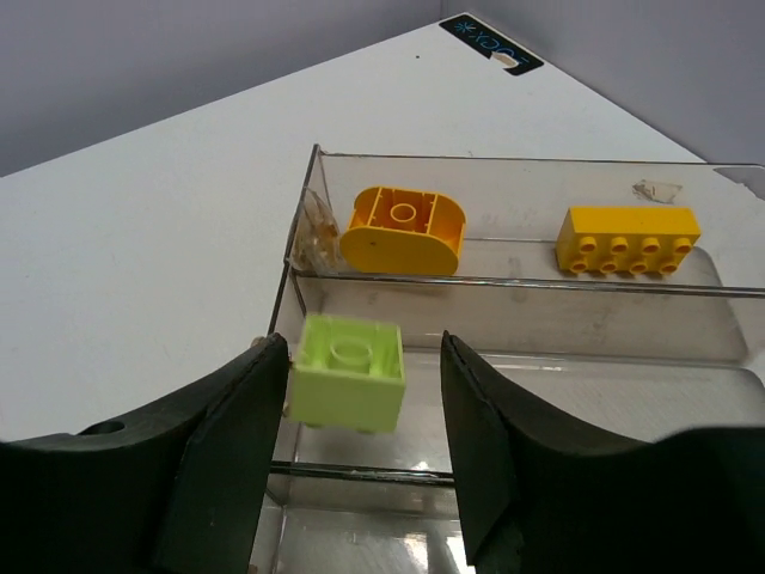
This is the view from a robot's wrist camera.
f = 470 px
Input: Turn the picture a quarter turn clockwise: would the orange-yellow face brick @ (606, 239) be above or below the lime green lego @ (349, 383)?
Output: Below
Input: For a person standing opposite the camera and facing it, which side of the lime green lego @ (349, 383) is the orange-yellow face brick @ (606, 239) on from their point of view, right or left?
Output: Left
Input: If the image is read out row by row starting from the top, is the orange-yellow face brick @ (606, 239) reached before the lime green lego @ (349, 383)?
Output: Yes
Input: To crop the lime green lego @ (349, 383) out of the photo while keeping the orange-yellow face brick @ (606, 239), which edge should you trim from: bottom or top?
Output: Bottom
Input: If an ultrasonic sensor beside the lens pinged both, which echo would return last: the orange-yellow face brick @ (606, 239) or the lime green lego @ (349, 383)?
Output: The orange-yellow face brick
